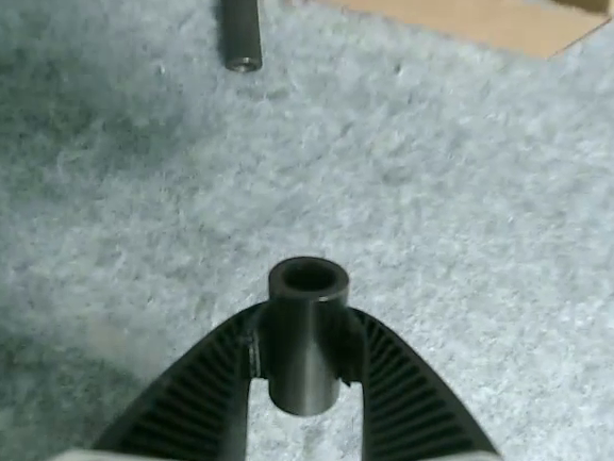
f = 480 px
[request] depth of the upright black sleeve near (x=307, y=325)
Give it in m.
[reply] 0.107 m.
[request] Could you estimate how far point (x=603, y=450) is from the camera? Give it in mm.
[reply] 255 mm.
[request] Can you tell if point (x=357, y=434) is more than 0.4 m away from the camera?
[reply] No.
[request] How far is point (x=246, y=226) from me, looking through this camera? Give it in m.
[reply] 0.236 m.
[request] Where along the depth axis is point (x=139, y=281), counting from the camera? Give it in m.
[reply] 0.228 m.
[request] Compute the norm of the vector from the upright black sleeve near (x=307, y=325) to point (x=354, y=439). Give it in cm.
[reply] 15.6 cm.
